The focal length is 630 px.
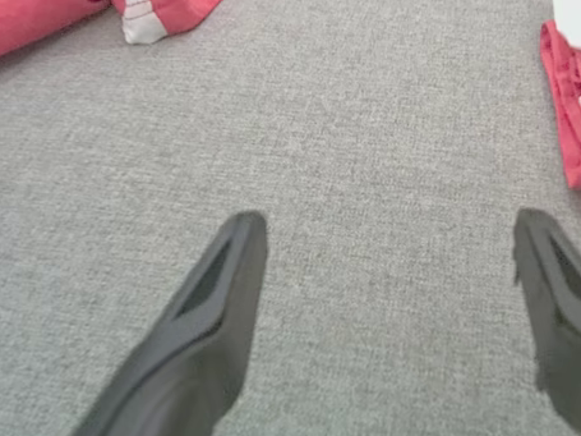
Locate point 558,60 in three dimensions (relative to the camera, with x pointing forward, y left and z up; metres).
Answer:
(0.220, -0.100, 0.059)

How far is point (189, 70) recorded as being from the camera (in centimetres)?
24.7

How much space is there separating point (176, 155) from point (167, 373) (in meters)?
0.141

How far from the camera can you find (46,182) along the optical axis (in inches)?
8.23

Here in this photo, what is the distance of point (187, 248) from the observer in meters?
0.185

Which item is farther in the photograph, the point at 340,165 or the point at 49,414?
the point at 340,165

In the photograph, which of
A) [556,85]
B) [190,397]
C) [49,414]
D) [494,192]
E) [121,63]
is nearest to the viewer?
[190,397]

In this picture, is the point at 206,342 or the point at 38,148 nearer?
the point at 206,342

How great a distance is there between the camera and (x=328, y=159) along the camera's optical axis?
0.206 m

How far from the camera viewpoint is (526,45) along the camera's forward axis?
245mm

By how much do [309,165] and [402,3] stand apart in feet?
0.390

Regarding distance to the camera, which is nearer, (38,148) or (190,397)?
(190,397)

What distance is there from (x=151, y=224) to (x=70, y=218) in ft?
0.082

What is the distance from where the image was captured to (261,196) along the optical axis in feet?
0.646

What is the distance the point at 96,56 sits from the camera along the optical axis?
258mm

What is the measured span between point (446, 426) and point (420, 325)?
0.088ft

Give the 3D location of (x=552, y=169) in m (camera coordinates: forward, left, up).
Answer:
(0.194, -0.085, 0.016)

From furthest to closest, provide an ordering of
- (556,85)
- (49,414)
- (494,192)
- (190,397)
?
(556,85) > (494,192) > (49,414) > (190,397)

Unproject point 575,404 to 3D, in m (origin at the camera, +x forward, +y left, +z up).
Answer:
(0.080, -0.038, -0.025)

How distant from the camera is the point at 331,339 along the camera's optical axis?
0.533 ft

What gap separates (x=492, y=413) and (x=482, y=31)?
0.172 m

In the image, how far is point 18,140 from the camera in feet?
0.738

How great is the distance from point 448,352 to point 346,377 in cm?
2.7
